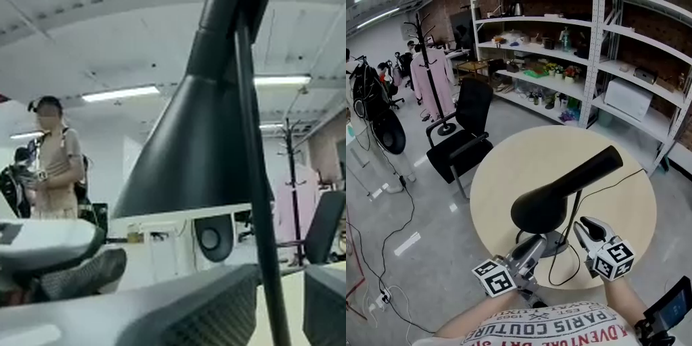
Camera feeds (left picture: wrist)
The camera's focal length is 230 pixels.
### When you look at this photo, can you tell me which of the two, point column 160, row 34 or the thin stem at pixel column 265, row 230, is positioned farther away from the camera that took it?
point column 160, row 34

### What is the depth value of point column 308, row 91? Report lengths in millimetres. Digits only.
3412

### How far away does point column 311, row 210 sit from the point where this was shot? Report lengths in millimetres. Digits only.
2050

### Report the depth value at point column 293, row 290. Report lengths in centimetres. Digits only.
54.4

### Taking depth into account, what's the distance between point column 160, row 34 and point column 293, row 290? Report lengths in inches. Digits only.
115.1

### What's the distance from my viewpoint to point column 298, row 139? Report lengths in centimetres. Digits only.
474.4

